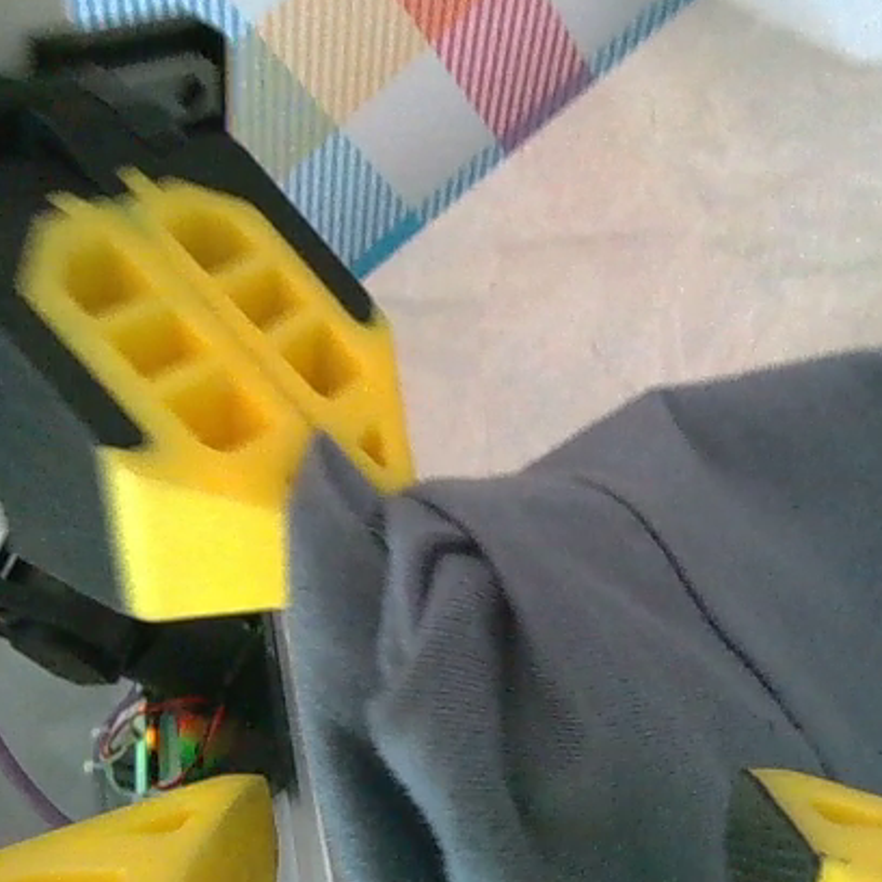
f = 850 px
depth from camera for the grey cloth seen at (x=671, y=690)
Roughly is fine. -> About 0.12 m.
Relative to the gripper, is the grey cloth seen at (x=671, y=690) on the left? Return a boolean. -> false
